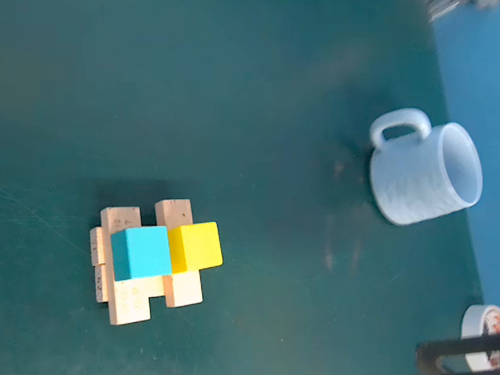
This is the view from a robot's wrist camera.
[request] How wide do my fingers need to spread to hold the yellow cube at (196, 245)? Roughly is fine.
[reply] 35 mm.
[request] How wide do my fingers need to spread to hold the teal cube at (141, 251)? Roughly is fine.
[reply] 36 mm.
[request] camera to the yellow cube at (196, 245) distance pls
Roughly is fine.
[reply] 275 mm.
[request] Is it the tape roll or the teal cube at (141, 251) that's farther from the camera?
[reply] The tape roll.
